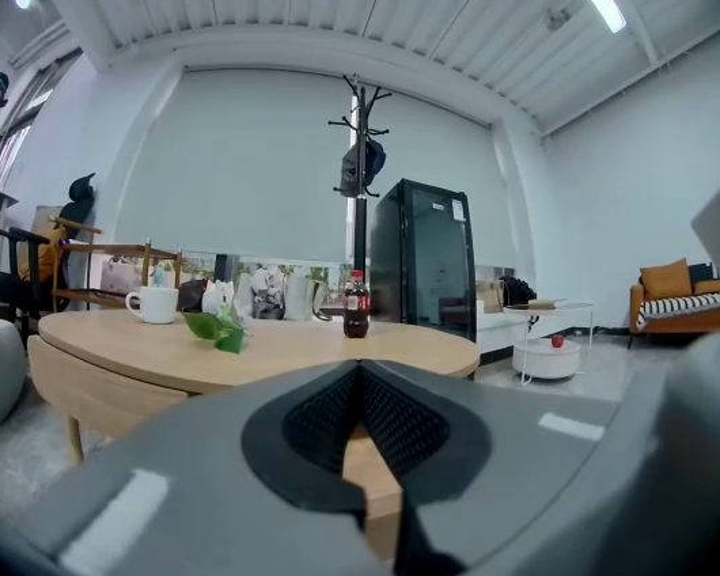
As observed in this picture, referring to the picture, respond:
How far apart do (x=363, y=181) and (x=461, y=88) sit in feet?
6.698

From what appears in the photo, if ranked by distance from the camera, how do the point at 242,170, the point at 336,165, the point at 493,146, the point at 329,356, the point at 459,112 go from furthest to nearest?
1. the point at 493,146
2. the point at 459,112
3. the point at 336,165
4. the point at 242,170
5. the point at 329,356

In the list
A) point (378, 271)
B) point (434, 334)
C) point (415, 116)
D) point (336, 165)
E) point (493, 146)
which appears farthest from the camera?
point (493, 146)

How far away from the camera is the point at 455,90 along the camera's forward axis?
1.489 meters

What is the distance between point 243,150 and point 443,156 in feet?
5.693

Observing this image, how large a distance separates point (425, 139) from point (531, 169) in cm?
145.0

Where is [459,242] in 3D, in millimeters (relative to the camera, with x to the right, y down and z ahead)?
(468, -206, 884)

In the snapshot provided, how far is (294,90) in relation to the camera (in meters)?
1.260

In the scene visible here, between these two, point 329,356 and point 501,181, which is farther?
point 501,181

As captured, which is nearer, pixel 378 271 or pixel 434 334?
pixel 434 334

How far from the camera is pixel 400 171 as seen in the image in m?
1.494

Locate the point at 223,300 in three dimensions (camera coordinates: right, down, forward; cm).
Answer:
(-74.3, 8.5, 101.0)

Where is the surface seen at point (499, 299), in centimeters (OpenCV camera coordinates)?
(117.2, 12.2, 154.7)

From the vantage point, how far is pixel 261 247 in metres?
1.224

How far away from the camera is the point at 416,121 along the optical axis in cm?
156.3

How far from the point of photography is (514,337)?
1.548 m

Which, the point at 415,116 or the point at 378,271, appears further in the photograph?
the point at 415,116

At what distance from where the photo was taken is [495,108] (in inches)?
63.60

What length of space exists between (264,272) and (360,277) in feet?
2.678

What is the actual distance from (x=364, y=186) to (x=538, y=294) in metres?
1.964

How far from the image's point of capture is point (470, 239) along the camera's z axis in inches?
35.65

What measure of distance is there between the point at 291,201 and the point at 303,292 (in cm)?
65.4

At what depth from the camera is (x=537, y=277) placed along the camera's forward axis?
164.0 cm
